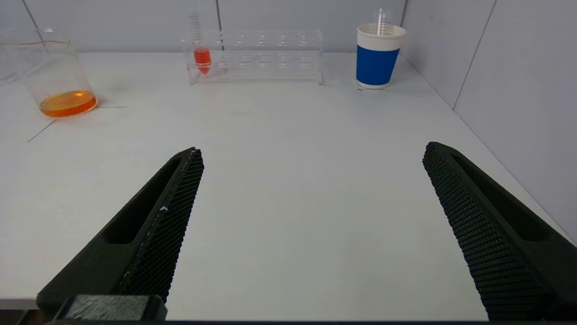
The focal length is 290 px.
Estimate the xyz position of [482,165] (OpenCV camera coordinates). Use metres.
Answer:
(0.225, -0.001, 0.343)

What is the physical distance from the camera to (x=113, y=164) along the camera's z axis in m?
0.341

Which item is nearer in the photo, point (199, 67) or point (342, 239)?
point (342, 239)

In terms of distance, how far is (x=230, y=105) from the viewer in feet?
1.490

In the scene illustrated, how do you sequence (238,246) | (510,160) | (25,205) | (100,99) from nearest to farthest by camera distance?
(238,246), (25,205), (510,160), (100,99)

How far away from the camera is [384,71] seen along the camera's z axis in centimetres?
47.9

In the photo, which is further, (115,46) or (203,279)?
(115,46)

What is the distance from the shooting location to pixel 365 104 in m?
0.458

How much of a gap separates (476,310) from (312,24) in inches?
23.70

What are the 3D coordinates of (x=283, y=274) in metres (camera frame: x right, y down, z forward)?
(-0.006, 0.086, 0.232)

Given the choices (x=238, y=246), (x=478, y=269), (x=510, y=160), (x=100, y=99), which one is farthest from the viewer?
(x=100, y=99)

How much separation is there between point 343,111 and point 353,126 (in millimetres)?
44

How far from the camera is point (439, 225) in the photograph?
27.2 centimetres

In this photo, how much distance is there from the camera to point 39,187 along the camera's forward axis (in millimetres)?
311

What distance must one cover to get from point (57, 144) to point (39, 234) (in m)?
0.161

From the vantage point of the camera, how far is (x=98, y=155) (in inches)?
13.98

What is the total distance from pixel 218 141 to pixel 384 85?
0.983 feet

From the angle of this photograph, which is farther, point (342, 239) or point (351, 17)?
point (351, 17)

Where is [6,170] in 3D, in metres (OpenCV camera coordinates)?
(-0.323, 0.005, 0.331)

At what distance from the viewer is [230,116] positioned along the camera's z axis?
0.429m

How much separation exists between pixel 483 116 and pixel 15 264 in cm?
51.7

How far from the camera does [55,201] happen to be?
0.963ft

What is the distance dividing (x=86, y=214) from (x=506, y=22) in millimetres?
498
